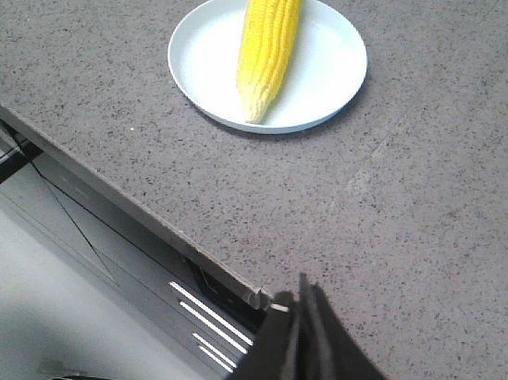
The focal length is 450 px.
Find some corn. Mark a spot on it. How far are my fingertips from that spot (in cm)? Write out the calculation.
Where the fingertips would meet: at (304, 325), depth ≈ 11.7 cm
Corn: at (270, 28), depth ≈ 39.8 cm
Ahead = object depth − fingertip depth = 39.8 − 11.7 = 28.1 cm
Right of the fingertips ≈ -2.3 cm
Down from the fingertips ≈ -18.1 cm
Distance = √(ahead² + right² + down²) = √(28.1² + (-2.3)² + (-18.1)²) = 33.5 cm
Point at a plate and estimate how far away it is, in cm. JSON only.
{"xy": [326, 72], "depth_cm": 44.1}
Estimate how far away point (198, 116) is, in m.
0.406
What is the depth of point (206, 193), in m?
0.365
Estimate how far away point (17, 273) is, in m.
1.201
